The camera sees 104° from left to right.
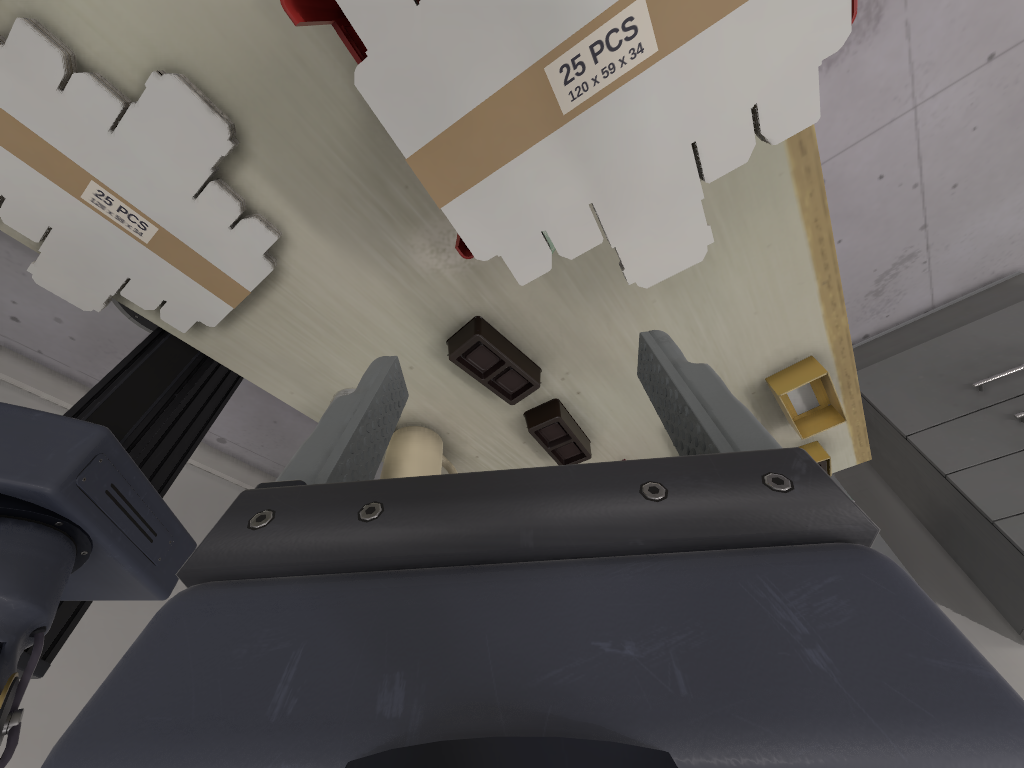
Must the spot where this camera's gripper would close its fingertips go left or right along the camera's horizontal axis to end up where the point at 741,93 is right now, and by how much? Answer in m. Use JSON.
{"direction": "right", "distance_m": 0.114}

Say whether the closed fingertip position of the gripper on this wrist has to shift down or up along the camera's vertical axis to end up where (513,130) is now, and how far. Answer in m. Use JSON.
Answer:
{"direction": "up", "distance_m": 0.124}

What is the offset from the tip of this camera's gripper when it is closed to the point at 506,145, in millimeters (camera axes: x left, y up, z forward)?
(6, 119, 49)

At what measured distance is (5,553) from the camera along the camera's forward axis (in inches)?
13.42

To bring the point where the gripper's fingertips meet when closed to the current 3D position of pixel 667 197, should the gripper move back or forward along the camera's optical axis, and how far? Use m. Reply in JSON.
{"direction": "forward", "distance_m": 0.071}

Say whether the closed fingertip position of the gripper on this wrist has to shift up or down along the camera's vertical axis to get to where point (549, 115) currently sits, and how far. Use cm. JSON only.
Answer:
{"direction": "up", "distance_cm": 13.0}

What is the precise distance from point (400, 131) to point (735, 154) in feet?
0.60

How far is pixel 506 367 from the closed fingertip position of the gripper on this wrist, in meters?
0.29

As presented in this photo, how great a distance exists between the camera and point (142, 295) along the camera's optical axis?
1.288 feet

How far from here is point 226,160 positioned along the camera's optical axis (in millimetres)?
330

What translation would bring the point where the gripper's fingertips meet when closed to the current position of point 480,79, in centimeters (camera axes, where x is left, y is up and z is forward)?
(1.8, 14.0, 3.0)

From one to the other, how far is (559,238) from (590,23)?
99mm

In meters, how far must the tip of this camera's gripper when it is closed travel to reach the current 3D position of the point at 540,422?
0.37

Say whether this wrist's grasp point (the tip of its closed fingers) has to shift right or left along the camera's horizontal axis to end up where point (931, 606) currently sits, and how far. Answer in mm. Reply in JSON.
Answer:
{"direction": "right", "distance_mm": 49}

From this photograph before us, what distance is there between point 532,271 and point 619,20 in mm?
127

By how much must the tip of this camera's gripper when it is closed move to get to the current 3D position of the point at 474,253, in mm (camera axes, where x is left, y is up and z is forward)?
(26, 75, 88)

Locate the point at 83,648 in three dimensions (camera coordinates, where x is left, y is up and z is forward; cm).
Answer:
(123.2, -76.0, 114.7)

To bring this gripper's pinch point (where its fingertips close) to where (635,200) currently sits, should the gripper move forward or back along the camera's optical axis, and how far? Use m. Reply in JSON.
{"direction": "forward", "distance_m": 0.071}

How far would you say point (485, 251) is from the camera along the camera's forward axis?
25.1cm

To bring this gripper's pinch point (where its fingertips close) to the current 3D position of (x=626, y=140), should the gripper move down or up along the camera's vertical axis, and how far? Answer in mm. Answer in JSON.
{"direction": "up", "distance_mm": 123}
